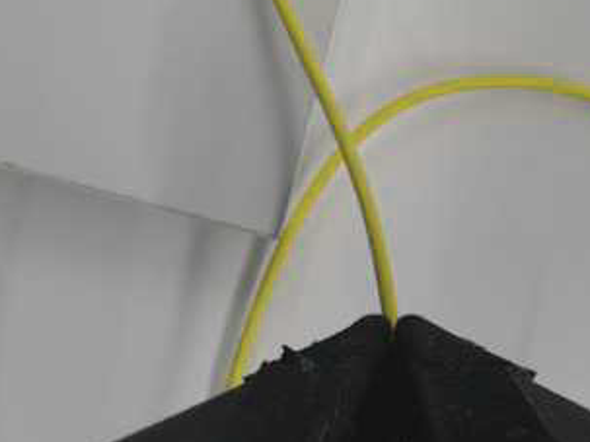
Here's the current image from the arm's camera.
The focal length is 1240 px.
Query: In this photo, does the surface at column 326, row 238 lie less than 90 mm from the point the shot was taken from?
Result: No
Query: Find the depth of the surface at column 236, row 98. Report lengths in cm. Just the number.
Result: 19.4
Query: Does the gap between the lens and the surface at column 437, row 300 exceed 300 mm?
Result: No
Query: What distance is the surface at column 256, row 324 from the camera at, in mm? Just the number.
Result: 209
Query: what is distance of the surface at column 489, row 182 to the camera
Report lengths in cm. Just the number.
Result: 21.7
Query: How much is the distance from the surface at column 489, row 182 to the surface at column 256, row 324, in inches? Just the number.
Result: 1.9
